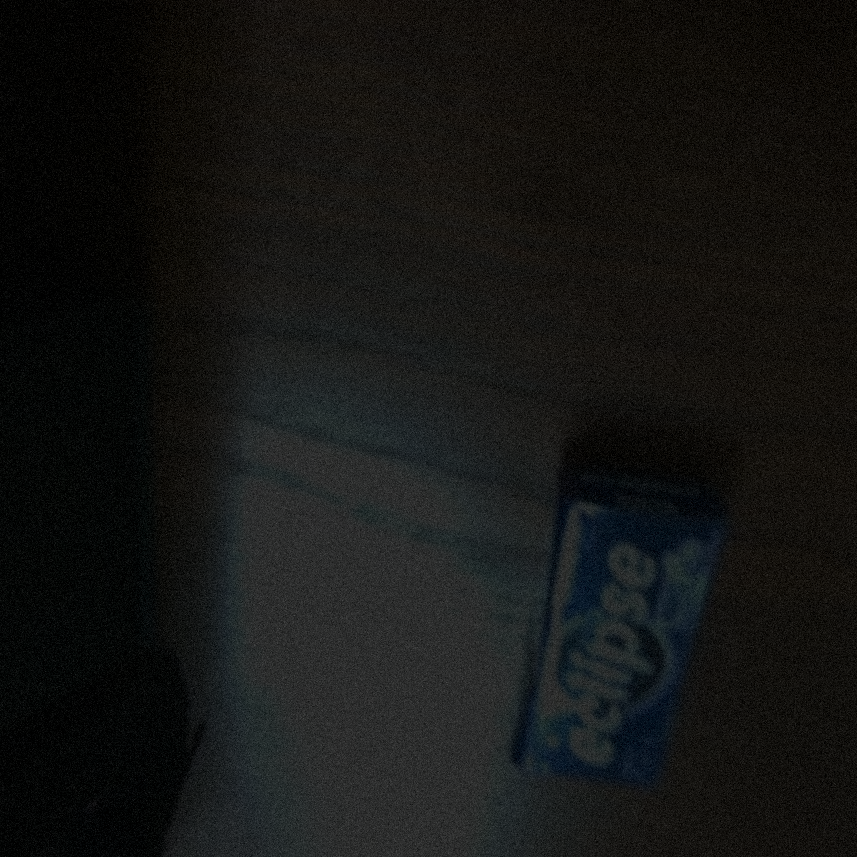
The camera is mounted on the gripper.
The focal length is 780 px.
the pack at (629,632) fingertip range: 88 millimeters
